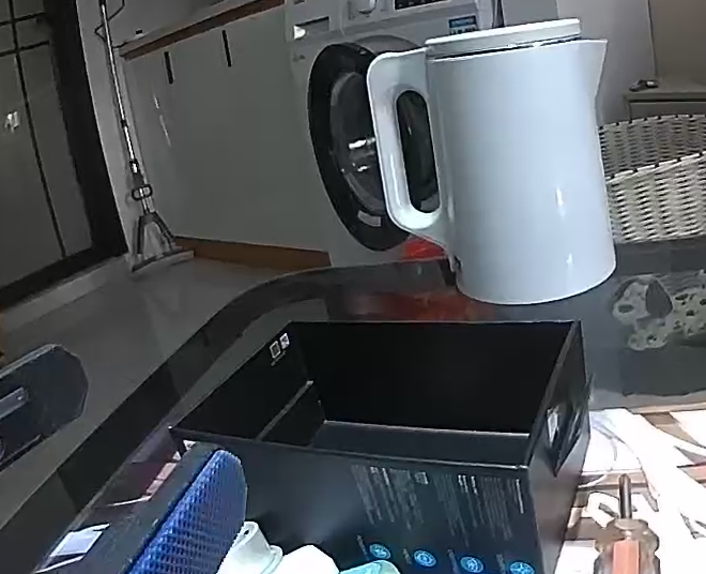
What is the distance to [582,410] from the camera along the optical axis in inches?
12.17

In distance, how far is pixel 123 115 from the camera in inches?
98.43

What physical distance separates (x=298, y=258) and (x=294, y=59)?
2.305 ft

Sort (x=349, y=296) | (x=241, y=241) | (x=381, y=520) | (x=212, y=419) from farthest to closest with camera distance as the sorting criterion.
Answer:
(x=241, y=241) → (x=349, y=296) → (x=212, y=419) → (x=381, y=520)

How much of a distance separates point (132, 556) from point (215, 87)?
2173 millimetres

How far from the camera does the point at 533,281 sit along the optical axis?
1.704ft

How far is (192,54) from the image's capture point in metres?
2.133

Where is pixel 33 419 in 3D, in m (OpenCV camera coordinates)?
(-0.075, 0.030, 0.137)

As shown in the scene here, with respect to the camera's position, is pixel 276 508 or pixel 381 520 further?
pixel 276 508

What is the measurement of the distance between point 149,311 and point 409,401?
1.914 m

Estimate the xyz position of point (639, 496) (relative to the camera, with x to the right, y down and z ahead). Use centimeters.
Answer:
(13.3, 10.3, 28.3)

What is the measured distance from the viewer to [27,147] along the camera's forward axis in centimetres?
230.8

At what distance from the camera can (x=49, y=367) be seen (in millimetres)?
147

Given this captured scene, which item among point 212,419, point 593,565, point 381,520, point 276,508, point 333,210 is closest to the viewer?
point 593,565

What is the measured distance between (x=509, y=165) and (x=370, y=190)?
3.632 ft

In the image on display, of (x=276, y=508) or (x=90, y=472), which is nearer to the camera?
(x=276, y=508)

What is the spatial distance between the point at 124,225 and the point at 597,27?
2004 mm

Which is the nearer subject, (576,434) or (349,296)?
(576,434)

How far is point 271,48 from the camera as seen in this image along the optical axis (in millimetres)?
1820

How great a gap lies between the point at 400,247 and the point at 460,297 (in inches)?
35.69

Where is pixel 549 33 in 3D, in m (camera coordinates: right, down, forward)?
(0.143, -0.194, 0.457)

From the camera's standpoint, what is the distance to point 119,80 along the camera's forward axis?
2.469m

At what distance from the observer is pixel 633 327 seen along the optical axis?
0.441m
